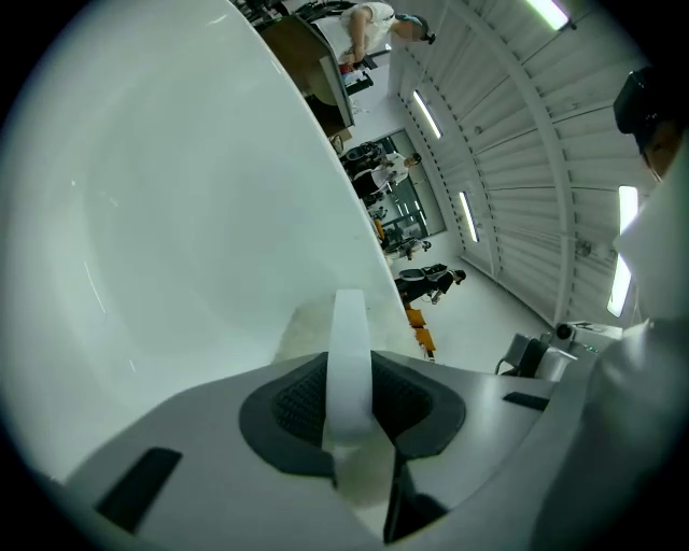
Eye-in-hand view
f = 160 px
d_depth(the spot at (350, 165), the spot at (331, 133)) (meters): 3.32
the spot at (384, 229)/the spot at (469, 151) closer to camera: spot at (469, 151)
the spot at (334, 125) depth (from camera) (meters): 1.02
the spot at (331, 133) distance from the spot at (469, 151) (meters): 3.37
